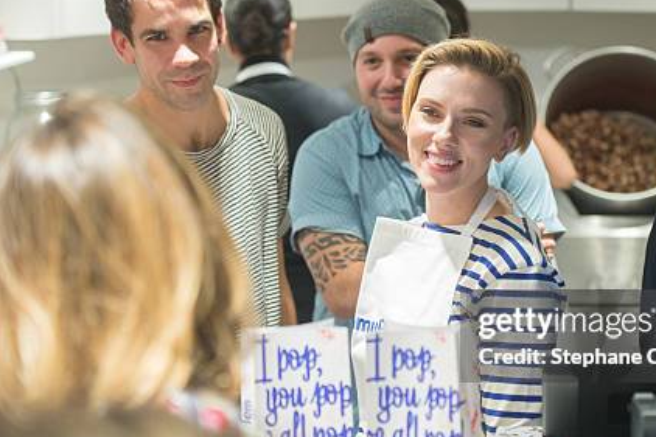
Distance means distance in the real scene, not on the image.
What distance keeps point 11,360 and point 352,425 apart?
848mm

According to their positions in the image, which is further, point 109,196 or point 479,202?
point 479,202

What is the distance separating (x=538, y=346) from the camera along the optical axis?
2092 millimetres

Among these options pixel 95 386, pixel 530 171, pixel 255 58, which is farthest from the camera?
pixel 255 58

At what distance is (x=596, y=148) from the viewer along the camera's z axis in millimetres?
4250

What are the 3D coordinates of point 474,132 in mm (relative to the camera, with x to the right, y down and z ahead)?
(225, -131, 2316)

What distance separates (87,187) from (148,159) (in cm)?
5

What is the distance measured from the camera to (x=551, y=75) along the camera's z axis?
5.02 meters

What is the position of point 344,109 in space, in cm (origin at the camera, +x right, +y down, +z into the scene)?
(4, -26, 361)

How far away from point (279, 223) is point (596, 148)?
169 cm

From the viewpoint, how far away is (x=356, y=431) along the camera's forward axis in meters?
2.14

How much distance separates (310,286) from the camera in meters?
3.48

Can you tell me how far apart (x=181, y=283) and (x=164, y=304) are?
0.06 feet

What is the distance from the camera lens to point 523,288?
7.12 ft

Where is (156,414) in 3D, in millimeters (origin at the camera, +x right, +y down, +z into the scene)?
(-84, 96, 740)

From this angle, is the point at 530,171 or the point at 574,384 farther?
the point at 530,171

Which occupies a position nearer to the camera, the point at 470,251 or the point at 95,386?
the point at 95,386

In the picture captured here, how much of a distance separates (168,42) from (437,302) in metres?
0.72

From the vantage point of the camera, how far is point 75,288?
40.0 inches

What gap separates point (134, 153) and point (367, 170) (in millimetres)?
1692

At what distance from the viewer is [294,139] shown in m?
3.47

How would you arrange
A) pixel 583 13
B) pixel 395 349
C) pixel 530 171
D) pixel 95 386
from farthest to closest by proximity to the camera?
pixel 583 13 > pixel 530 171 > pixel 395 349 > pixel 95 386

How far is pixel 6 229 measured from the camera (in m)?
1.08
